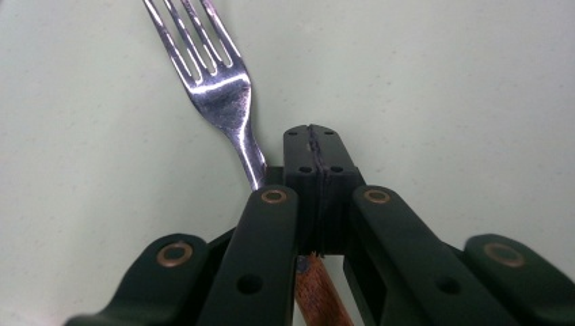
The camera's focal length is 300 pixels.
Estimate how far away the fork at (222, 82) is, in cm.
11.2
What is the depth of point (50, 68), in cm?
11.5
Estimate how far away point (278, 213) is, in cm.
6.8
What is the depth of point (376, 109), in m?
0.11
